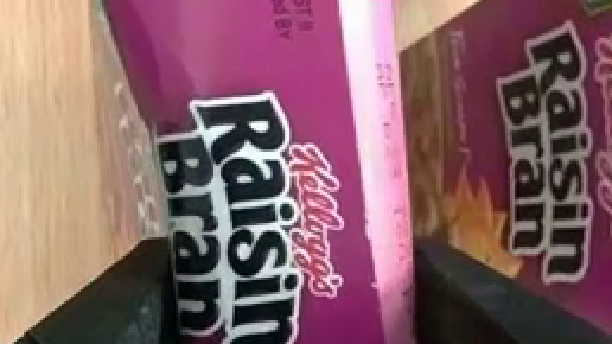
* **the point at 55,29 depth beyond the point at 402,243:** 12 cm.
* **line length the point at 430,122 to the point at 164,262:** 12 cm.
* **excess range of the point at 62,20 relative to the point at 513,330:** 13 cm.
* **the point at 164,262 camera range:** 9 cm.
